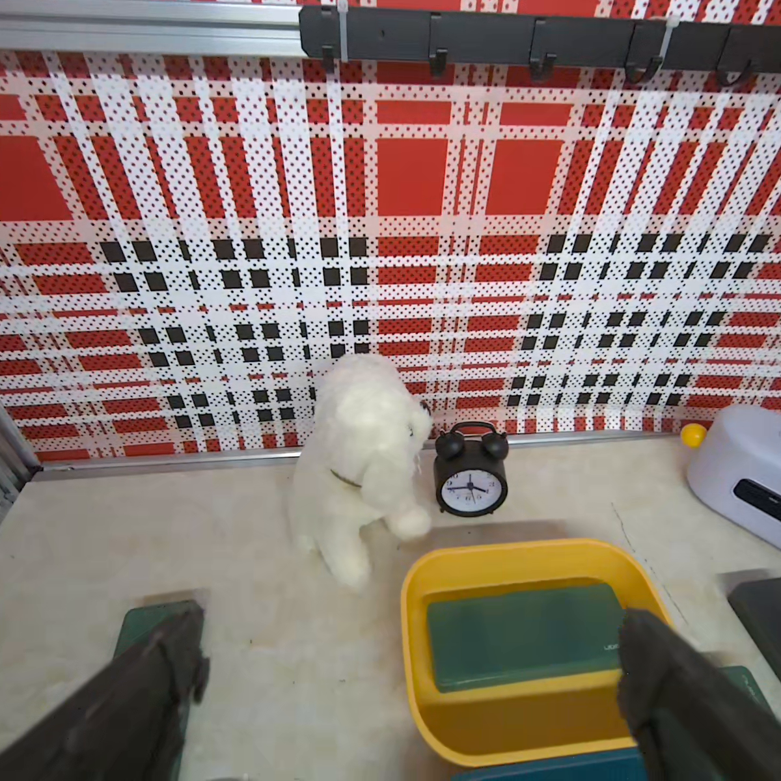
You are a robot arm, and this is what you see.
Is the green case seen at (548, 632) at a distance of at most 80 centimetres from the gripper's fingertips, in a straight line? Answer: yes
Is the yellow tub seen at (552, 717) situated farther than 70 centimetres from the tips of the gripper's fingers, straight-line? Answer: no
